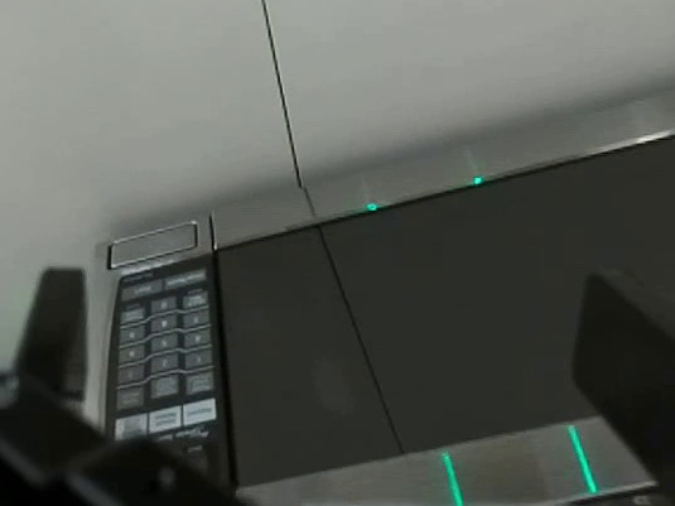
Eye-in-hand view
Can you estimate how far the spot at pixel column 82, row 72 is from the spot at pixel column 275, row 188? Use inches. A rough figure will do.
7
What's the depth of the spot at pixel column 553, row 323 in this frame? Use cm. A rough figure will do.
50
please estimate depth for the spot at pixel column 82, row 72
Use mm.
590
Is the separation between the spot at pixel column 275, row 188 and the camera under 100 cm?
yes
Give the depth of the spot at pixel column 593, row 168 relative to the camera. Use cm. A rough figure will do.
59
